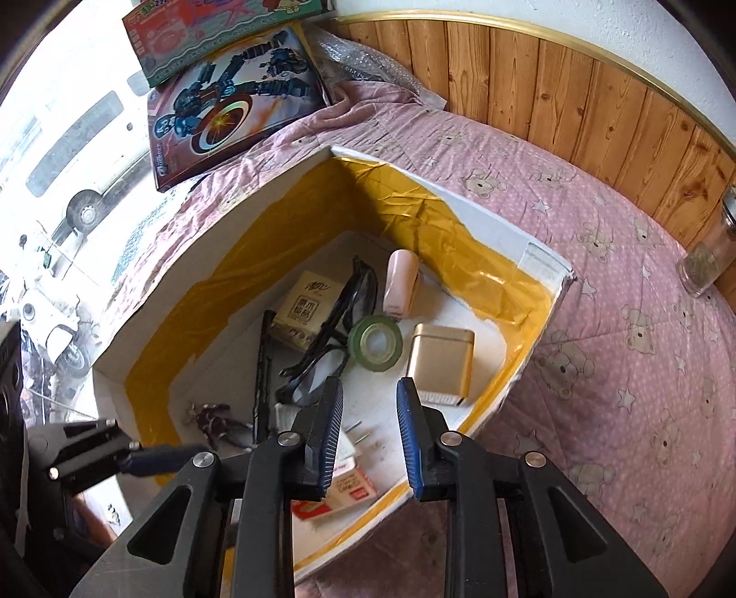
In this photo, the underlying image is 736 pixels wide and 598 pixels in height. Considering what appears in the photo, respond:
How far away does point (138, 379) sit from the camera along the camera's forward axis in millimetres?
202

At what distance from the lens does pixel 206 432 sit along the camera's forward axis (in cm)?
22.9

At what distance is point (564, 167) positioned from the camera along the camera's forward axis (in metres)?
0.337

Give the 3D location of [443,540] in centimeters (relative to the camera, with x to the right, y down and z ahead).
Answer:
(6.1, 18.3, 16.7)

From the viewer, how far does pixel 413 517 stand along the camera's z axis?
7.15 inches

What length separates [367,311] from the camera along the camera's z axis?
0.253 metres

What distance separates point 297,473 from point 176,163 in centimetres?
68.0

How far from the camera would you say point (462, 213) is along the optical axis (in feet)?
0.576

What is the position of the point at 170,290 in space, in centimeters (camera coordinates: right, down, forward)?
(-16.4, -1.8, 19.5)

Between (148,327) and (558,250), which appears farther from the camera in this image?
(558,250)

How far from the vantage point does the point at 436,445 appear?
0.077 metres

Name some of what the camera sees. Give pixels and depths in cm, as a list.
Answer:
- pink case (400, 285): 24.2 cm
- beige carton (307, 307): 25.6 cm
- green tape roll (376, 342): 22.7 cm
- gold tin (441, 358): 19.6 cm

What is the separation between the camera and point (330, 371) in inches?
9.90

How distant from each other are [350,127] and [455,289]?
40.9 cm

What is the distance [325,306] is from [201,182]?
1.433ft

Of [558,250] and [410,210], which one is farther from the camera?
[558,250]

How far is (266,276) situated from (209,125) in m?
0.476

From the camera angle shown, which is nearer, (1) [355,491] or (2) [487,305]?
(1) [355,491]
